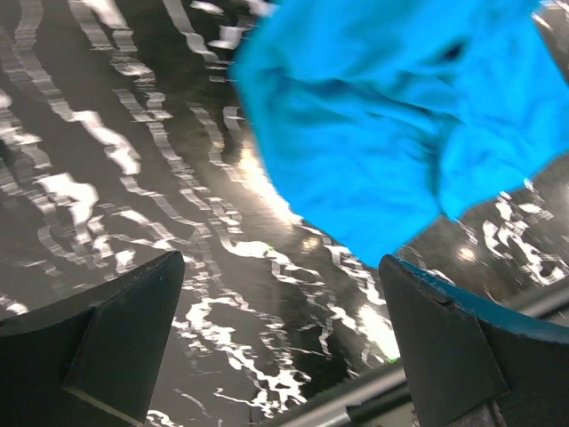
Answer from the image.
* **lateral correction for the cloth near x=396, y=113 (centimeters):** 7.1 to the right
* **fingertip advance needed to reach the cloth near x=396, y=113 (centimeters):** 10.9
